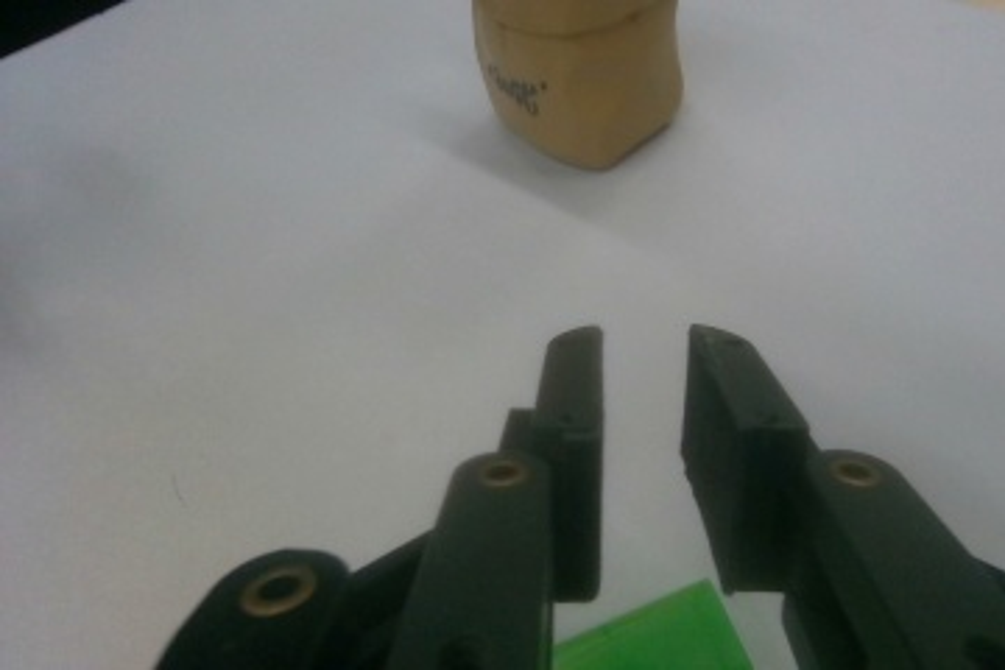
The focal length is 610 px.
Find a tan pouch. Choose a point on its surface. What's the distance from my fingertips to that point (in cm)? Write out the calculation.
Where the fingertips would meet: at (638, 370), depth ≈ 11.2 cm
Tan pouch: at (576, 57), depth ≈ 20.8 cm
Forward = object depth − fingertip depth = 20.8 − 11.2 = 9.6 cm
Right of the fingertips ≈ -1.4 cm
Down from the fingertips ≈ -10.2 cm
Straight-line distance = √(forward² + right² + down²) = √(9.6² + (-1.4)² + (-10.2)²) = 14.1 cm
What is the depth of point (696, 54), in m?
0.291
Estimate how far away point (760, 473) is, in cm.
7.4
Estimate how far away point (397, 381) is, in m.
0.201
